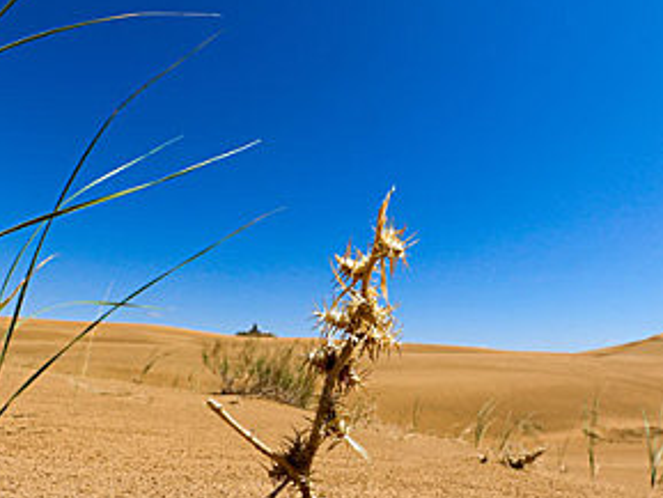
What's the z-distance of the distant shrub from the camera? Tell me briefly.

Somewhere near 3.92 meters.

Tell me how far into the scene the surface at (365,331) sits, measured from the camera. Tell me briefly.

1.10 meters from the camera.

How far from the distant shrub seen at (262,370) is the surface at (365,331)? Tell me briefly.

Around 2.87 meters.

